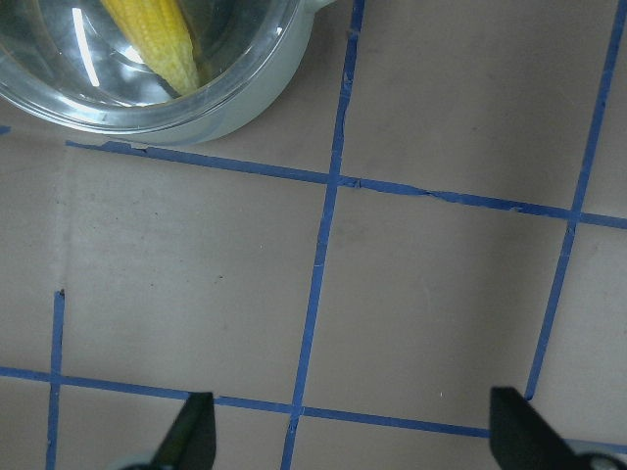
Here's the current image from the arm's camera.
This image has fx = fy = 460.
To face the corn at pixel 157,35 head-on, the hand should translate 122 millimetres to the left and 178 millimetres up.
The fingertips would draw level with the corn at pixel 157,35 after a forward move of 176 millimetres.
